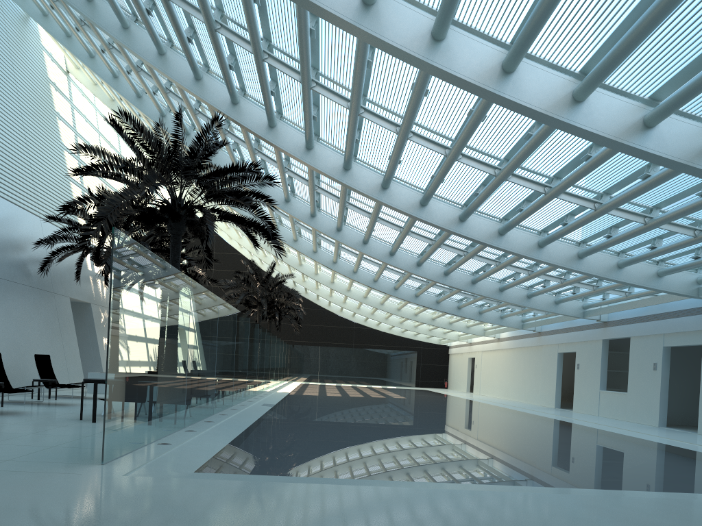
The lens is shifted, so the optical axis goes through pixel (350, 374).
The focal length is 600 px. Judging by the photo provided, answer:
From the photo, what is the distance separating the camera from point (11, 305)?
17012 millimetres

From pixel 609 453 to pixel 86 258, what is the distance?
20663 mm

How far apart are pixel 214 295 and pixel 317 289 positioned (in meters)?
25.2

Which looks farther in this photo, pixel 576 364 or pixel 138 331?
pixel 576 364

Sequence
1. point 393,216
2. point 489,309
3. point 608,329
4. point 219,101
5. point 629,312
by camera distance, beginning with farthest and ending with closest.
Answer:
point 489,309 > point 608,329 > point 629,312 > point 393,216 > point 219,101

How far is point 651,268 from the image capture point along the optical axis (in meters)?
13.8

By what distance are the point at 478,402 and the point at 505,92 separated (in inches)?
805

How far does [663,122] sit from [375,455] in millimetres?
5778

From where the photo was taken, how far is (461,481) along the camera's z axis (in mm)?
6981

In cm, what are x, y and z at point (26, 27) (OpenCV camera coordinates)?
(-1167, -1246, 2148)

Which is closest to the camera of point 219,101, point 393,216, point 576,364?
point 219,101

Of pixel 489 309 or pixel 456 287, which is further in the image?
pixel 489 309

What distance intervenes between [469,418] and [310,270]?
55.6ft

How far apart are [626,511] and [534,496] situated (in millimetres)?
870

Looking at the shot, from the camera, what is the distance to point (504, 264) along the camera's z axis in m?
16.3

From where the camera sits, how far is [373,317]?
1492 inches

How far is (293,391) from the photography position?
28.4 metres

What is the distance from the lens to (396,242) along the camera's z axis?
17.9 m

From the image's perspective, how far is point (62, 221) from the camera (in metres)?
18.1

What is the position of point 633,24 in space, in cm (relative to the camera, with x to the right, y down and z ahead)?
(303, -375, 641)

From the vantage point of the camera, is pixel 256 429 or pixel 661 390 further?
pixel 661 390

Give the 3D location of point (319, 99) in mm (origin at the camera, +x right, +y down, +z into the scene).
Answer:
(-620, -5345, 11627)

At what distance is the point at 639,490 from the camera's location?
23.0 feet
